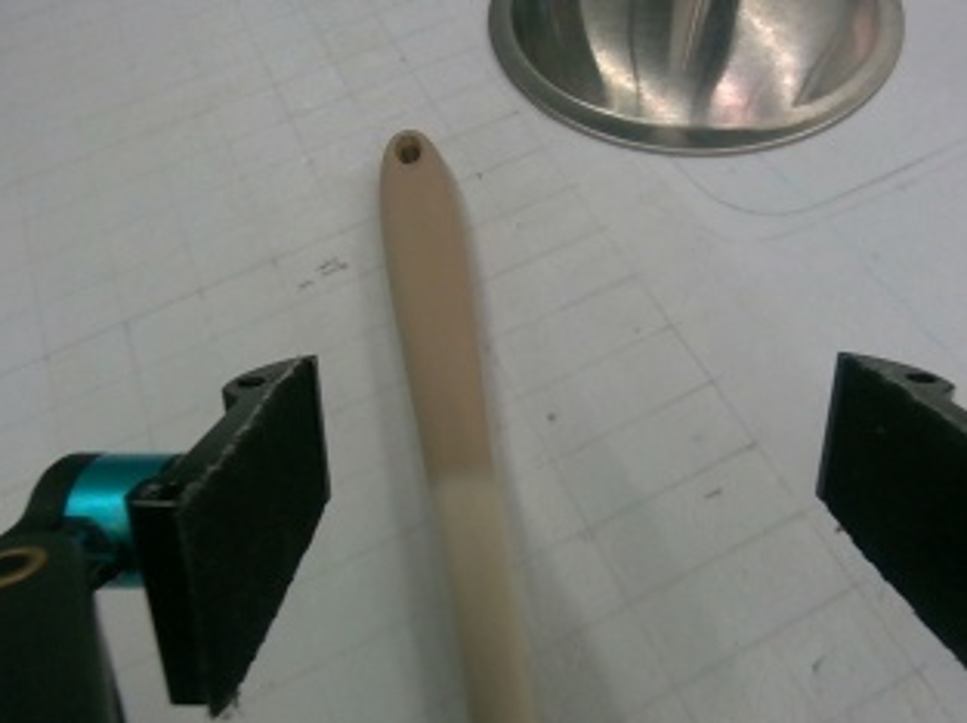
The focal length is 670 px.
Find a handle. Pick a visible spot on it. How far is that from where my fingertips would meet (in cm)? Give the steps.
Where the fingertips would meet: pixel (556, 421), depth ≈ 11.2 cm
Handle: pixel (443, 338), depth ≈ 18.2 cm
Ahead = object depth − fingertip depth = 18.2 − 11.2 = 7.0 cm
Right of the fingertips ≈ -2.5 cm
Down from the fingertips ≈ -1.7 cm
Total distance = √(ahead² + right² + down²) = √(7.0² + (-2.5)² + (-1.7)²) = 7.6 cm
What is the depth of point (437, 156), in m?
0.21
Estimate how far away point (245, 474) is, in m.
0.08
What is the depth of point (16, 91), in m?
0.26
